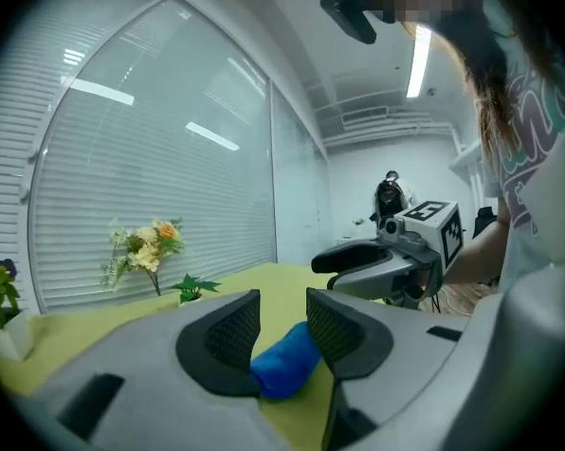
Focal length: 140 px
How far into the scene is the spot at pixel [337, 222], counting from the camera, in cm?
274 centimeters.
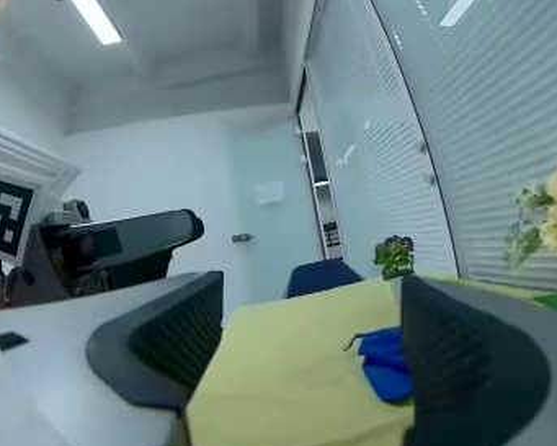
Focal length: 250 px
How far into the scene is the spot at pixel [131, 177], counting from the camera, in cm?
260 centimeters.
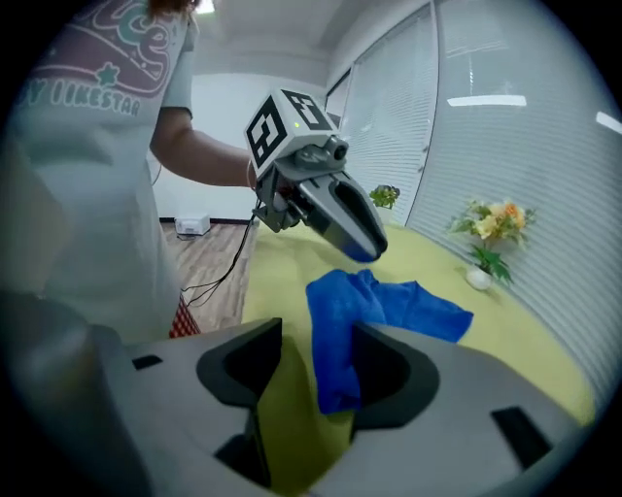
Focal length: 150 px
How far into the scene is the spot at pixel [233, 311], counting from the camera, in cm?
93 centimeters.
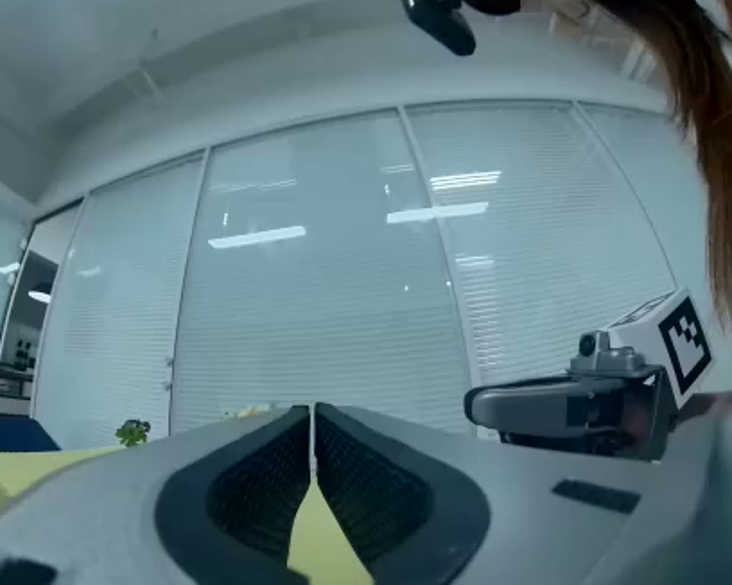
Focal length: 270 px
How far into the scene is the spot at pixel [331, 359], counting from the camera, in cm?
89 centimeters.
